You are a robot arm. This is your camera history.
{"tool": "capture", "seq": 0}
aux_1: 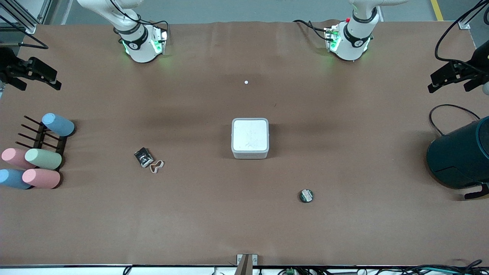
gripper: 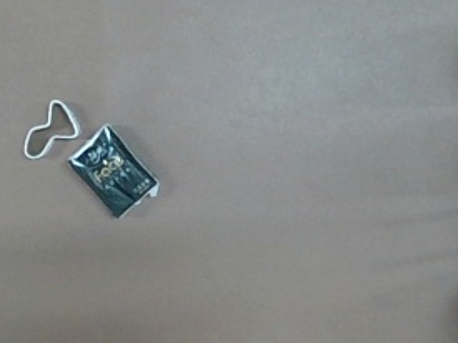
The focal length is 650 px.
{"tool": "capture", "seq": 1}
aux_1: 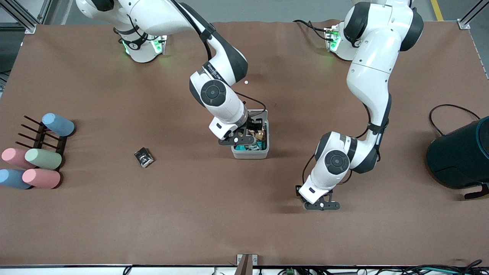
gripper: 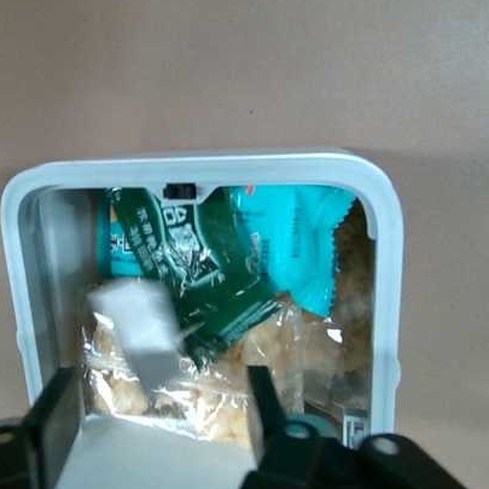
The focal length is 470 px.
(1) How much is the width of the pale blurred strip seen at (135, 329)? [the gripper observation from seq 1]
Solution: 0.028 m
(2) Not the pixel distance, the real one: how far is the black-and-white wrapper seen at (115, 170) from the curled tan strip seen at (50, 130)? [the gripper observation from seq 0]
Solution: 0.080 m
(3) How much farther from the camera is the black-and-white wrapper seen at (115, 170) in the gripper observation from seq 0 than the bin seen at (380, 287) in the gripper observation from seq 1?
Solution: 0.455 m
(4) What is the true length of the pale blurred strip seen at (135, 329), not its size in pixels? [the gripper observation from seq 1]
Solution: 0.049 m
